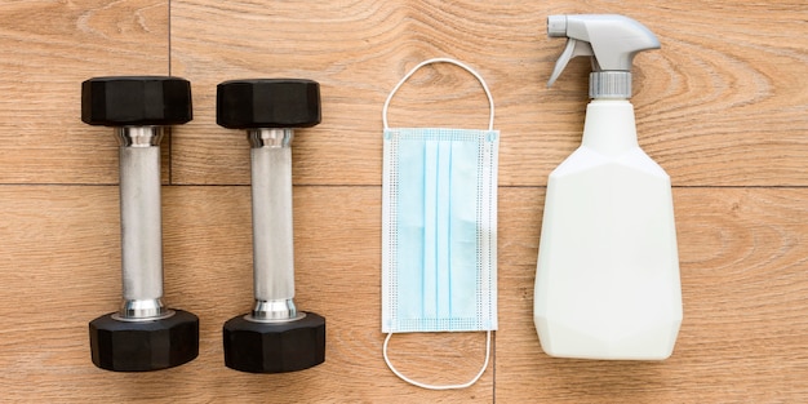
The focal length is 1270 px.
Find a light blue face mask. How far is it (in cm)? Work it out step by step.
Pixel: (439, 229)
Edges: (436, 389), (442, 58)
Apparent size = √((442 − 436)² + (389 − 58)²) = 331 px
True size ≈ 28.5 cm
Depth = focal length × true size / apparent size = 1270 × 28.5 / 331 = 109.4 cm
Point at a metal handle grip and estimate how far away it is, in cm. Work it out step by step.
Pixel: (141, 222)
Edges: (138, 127), (143, 318)
Apparent size = √((143 − 138)² + (318 − 127)²) = 191 px
True size ≈ 15.4 cm
Depth = focal length × true size / apparent size = 1270 × 15.4 / 191 = 102.4 cm
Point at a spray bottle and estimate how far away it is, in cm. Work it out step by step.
Pixel: (607, 216)
Edges: (604, 17), (609, 358)
Apparent size = √((609 − 604)² + (358 − 17)²) = 341 px
True size ≈ 28.3 cm
Depth = focal length × true size / apparent size = 1270 × 28.3 / 341 = 105.4 cm
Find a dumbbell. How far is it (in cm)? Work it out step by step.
Pixel: (141, 223)
Edges: (136, 76), (143, 371)
Apparent size = √((143 − 136)² + (371 − 76)²) = 295 px
True size ≈ 23.5 cm
Depth = focal length × true size / apparent size = 1270 × 23.5 / 295 = 101.2 cm
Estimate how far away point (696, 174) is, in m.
1.114
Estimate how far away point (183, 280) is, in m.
1.080
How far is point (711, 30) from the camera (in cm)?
110.7
